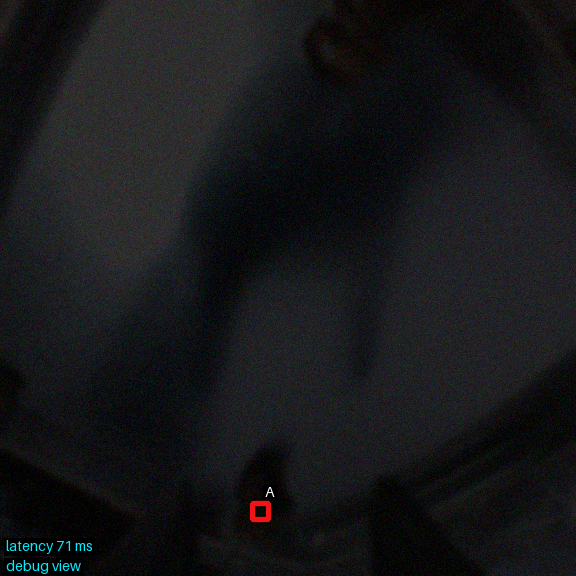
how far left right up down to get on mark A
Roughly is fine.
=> Left by 0.01 meters, down by 0.03 meters
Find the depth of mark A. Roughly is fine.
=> Around 0.12 meters
